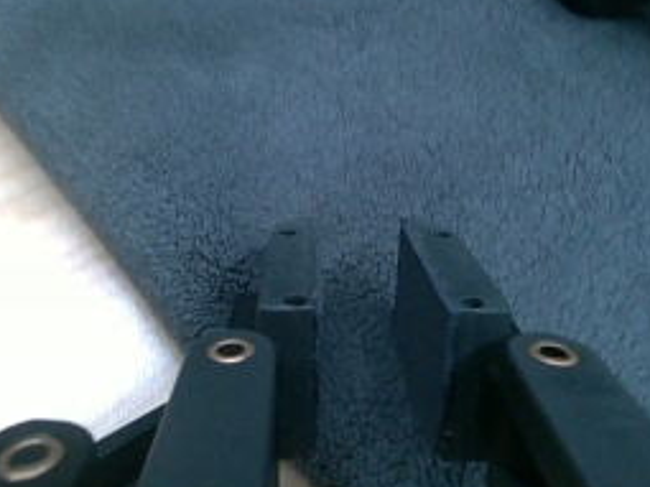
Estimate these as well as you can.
> Which one is deeper in the image, the towel at <404, 93> or the surface at <192, 314>? Tell me briefly.
Farther: the towel at <404, 93>
> Depth of the surface at <447, 291> from the viewer? Tell me briefly.
Estimated at 7.6 cm.
> Please report the distance between the lens and the surface at <370, 432>. Tell me briefly.
Around 8.8 cm.
> Which sits further from the lens, the surface at <465, 141> or the surface at <123, 414>? Answer in a sentence.
The surface at <465, 141> is deeper.
> Is the separation between the surface at <243, 19> and the camera under 9.7 cm? (Y/N)
N
> Quick one: depth of the surface at <174, 261>? Tell me briefly.
Roughly 9.6 cm.
